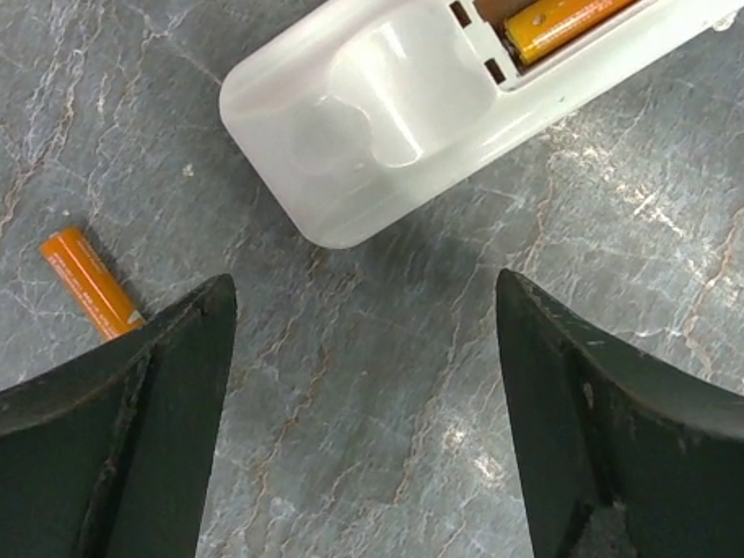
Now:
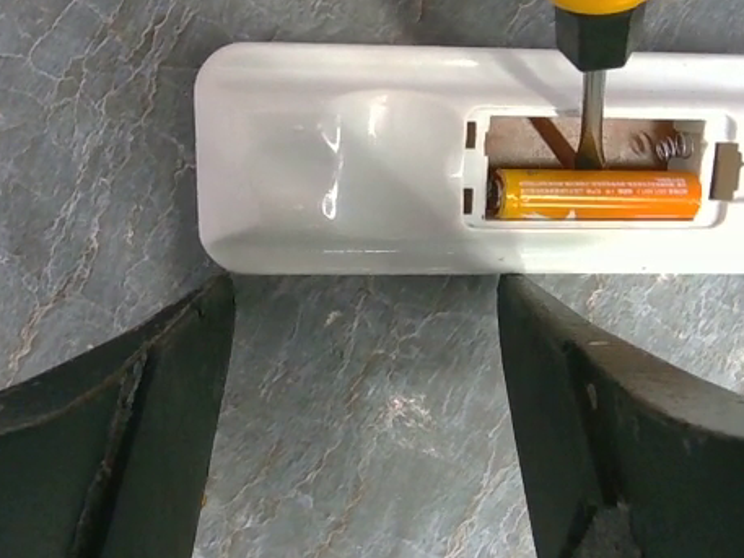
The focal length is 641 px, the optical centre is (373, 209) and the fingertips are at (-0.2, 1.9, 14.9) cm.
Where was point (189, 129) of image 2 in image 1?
[153, 1]
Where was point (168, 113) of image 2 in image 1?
out of view
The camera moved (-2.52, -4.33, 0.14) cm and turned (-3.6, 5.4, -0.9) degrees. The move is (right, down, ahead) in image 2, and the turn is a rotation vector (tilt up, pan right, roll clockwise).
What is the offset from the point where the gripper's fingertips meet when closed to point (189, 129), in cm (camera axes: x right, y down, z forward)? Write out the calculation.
Match in image 1: (153, 1)
Lens distortion: small
With the camera's turn undone = (153, 1) rotated by (3.6, -5.4, 0.9) degrees = (81, -58)
Shift in y = -58 − 129 = -187 px
Pixels from centre = -58 − 209 = -267 px
Depth = (focal length × move down − pixels from centre × move ahead) ÷ shift = (641 × (-4.33) − (-267) × 0.14) ÷ (-187) = (-2775.53 − (-37.38)) ÷ (-187) = -2738.15 ÷ (-187) = 14.6 cm
Right of the camera = (x − centre x) × depth ÷ focal length = (189 − 373) × 14.6 ÷ 641 = -4.2 cm
Down from the camera = (y − centre y) × depth ÷ focal length = (129 − 209) × 14.6 ÷ 641 = -1.8 cm
Offset = (right, down, depth) − fingertips = (-4.2, -1.8, 14.6) − (-0.2, 1.9, 14.9) = (-4.0, -3.7, -0.3) cm
Is that point where the fingertips would close? no
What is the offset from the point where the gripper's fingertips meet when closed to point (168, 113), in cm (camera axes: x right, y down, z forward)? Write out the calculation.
Match in image 1: out of view, so can't triangulate
Depth by eye ≈ 14.4 cm
Right of the camera = (x − centre x) × depth ÷ focal length = (168 − 373) × 14.4 ÷ 641 = -4.6 cm
Down from the camera = (y − centre y) × depth ÷ focal length = (113 − 209) × 14.4 ÷ 641 = -2.2 cm
Offset = (right, down, depth) − fingertips = (-4.6, -2.2, 14.4) − (-0.2, 1.9, 14.9) = (-4.4, -4.1, -0.5) cm
Is that point where the fingertips would close? no
